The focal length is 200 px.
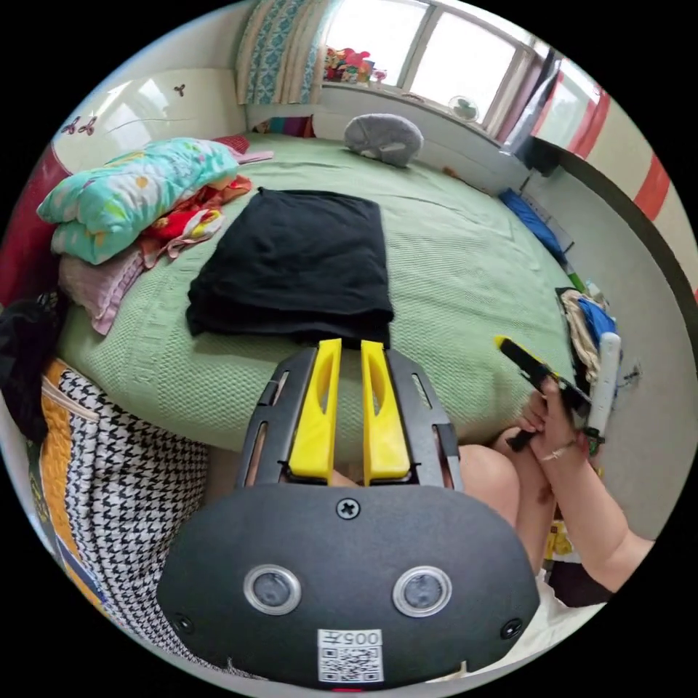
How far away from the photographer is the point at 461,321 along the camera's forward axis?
1.374ft

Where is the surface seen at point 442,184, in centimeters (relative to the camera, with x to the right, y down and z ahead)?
(57.7, -109.0, 97.2)

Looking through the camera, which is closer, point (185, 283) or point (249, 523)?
point (249, 523)

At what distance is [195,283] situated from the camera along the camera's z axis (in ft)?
0.894

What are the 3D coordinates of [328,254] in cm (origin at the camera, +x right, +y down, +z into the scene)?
(-4.5, -18.0, 34.7)

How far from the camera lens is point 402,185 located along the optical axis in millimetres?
740

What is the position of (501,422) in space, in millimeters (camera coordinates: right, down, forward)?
(319, 149, 355)

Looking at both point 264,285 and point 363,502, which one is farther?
point 264,285

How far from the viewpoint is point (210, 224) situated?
38.0 cm

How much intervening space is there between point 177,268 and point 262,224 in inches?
9.01

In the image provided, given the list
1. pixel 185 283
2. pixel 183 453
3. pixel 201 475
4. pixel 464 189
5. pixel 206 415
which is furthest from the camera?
pixel 464 189

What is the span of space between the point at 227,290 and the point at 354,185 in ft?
2.171

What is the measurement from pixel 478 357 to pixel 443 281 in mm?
203

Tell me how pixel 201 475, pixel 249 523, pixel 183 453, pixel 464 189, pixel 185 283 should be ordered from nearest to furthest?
pixel 249 523 → pixel 185 283 → pixel 183 453 → pixel 201 475 → pixel 464 189

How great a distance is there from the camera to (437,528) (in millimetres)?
41

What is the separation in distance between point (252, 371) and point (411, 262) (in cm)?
42.2

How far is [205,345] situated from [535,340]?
0.792 m

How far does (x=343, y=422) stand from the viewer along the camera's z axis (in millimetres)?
305

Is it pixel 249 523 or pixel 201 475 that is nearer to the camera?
pixel 249 523

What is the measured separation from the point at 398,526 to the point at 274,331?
29.1 cm

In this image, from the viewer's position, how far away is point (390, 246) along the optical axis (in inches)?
18.19

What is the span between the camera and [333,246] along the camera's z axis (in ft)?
1.173

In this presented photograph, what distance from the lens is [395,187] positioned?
697 mm
